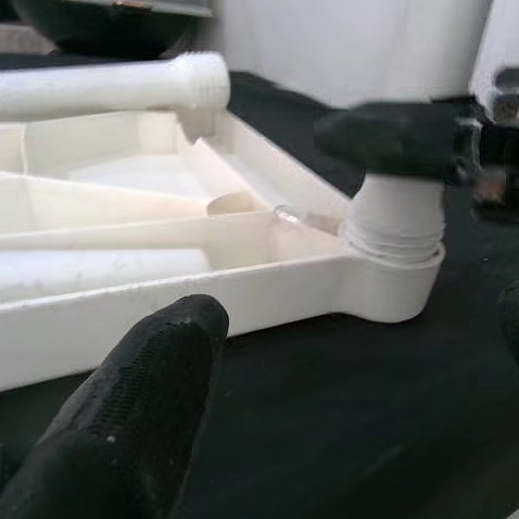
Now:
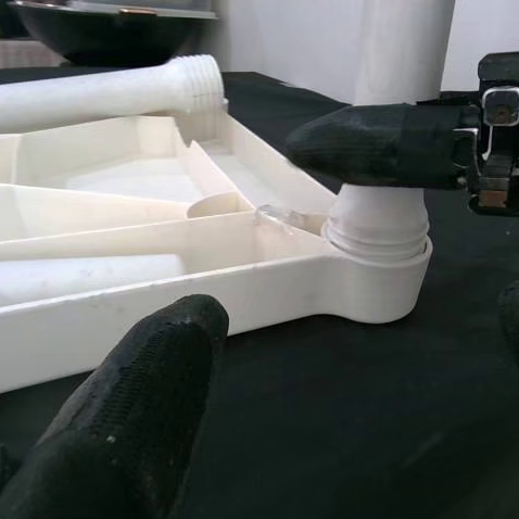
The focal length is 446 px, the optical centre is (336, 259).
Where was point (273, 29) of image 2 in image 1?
[270, 30]
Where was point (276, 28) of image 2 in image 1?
[273, 29]
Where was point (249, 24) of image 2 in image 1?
[246, 23]
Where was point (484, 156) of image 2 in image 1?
moved
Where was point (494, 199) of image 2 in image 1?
moved
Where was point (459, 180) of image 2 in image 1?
moved
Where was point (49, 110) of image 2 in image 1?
[52, 99]
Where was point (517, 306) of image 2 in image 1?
on the gripper
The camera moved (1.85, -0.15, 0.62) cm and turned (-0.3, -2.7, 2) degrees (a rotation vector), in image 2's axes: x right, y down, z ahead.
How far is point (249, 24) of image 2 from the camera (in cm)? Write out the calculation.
In image 1: (246, 23)
Lens distortion: small
Corrected for the turn = (246, 23) rotated by (0.3, 2.7, -2) degrees = (259, 25)
Shift in x = 259 − 249 = 10 px
Pixels from centre = 259 − 336 = -77 px
Depth = (focal length × move right − pixels from centre × move ahead) ÷ shift = (446 × 1.85 − (-77) × 0.62) ÷ 10 = (825.1 − (-47.74)) ÷ 10 = 872.84 ÷ 10 = 87.3 cm
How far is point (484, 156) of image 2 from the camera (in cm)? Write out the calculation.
In image 1: it moved, so can't triangulate
Depth by eye ≈ 15.7 cm
